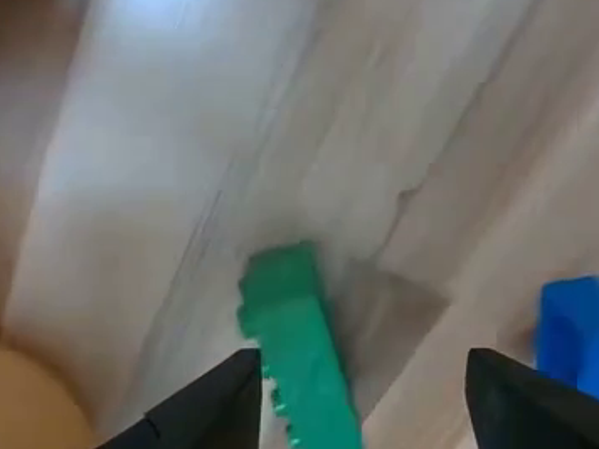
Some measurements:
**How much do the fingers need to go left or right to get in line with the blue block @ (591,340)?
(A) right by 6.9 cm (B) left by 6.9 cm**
A

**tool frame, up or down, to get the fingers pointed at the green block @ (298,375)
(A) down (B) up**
A

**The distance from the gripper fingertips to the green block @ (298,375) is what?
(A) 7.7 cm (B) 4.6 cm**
B

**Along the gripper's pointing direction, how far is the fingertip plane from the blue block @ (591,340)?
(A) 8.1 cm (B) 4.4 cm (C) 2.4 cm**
B

